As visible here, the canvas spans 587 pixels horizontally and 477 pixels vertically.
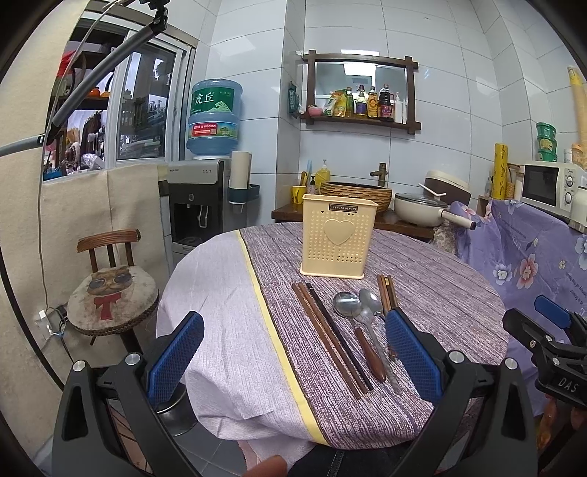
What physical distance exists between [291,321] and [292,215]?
2.645ft

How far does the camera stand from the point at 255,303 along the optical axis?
34.8 centimetres

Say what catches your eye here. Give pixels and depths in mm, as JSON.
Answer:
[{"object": "round table", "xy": [440, 279], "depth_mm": 446}]

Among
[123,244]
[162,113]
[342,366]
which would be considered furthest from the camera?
[162,113]

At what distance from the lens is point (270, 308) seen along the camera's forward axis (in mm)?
338

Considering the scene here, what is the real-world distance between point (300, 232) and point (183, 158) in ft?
2.756

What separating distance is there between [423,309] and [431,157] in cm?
126.1

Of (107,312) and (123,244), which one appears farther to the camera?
(123,244)

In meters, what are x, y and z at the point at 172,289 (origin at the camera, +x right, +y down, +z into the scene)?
(-0.220, 0.077, 0.361)

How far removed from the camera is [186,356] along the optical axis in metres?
0.084

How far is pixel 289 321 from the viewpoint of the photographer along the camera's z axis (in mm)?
312

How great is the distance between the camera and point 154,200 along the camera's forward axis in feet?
3.000

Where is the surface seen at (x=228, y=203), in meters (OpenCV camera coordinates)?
(-0.300, -0.199, 0.990)

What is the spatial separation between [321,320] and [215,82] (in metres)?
1.061

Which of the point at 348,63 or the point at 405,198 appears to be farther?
the point at 348,63

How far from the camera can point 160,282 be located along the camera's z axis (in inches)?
39.96

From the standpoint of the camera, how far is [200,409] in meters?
0.216

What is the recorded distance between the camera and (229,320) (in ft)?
0.983
